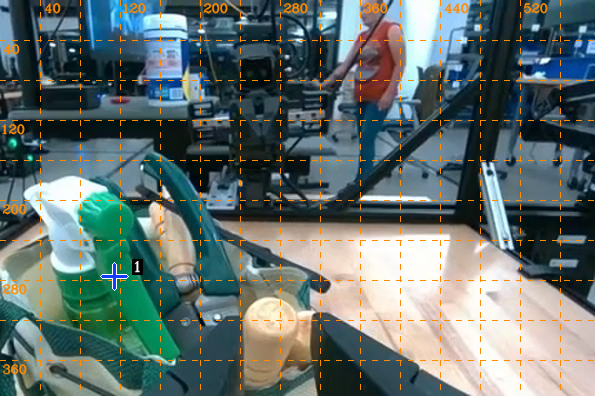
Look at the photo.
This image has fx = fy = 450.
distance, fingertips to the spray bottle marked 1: 8.6 centimetres
